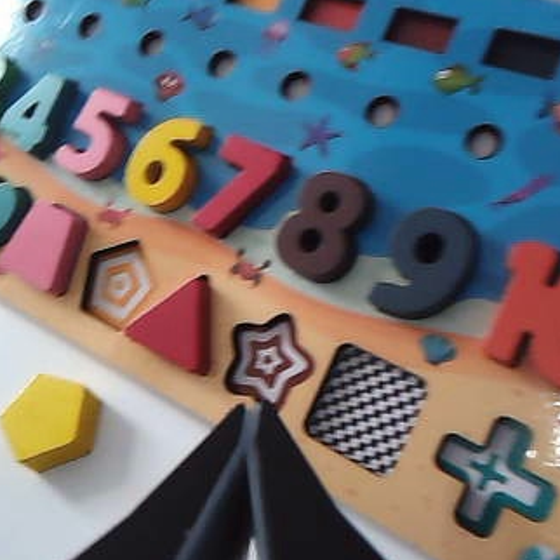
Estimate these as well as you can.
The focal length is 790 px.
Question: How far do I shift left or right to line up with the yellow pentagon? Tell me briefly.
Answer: About 81 millimeters left, I think.

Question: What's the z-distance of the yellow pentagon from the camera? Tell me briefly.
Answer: Maybe 288 millimeters.

